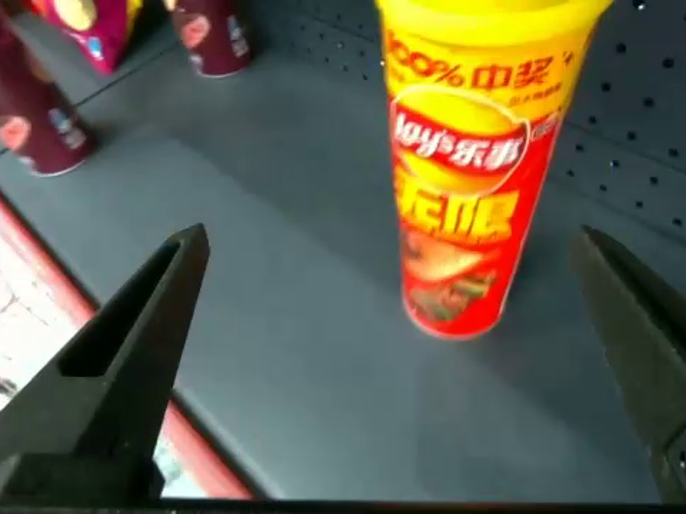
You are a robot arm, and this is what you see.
Does the surface at (x=532, y=56) appear closer to the camera than the surface at (x=376, y=381) in this picture? Return a boolean.

True

How far away from the viewer does the surface at (x=349, y=313) sit? Use a full sentence.

The distance between the camera and the surface at (x=349, y=313) comes out to 31 cm.

Is the distance from the camera to the surface at (x=600, y=466) greater than the distance to the surface at (x=670, y=436)? Return a boolean.

True

Need the farther of the surface at (x=433, y=461) and the surface at (x=640, y=202) from the camera. Use a full sentence.

Between the surface at (x=433, y=461) and the surface at (x=640, y=202), the object deeper in the scene is the surface at (x=640, y=202).

